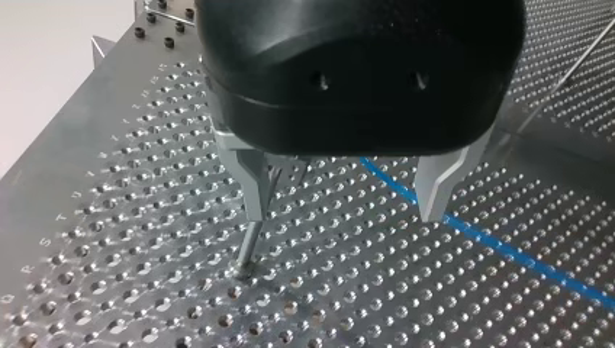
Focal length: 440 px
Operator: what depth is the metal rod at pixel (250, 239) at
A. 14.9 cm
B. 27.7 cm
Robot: B
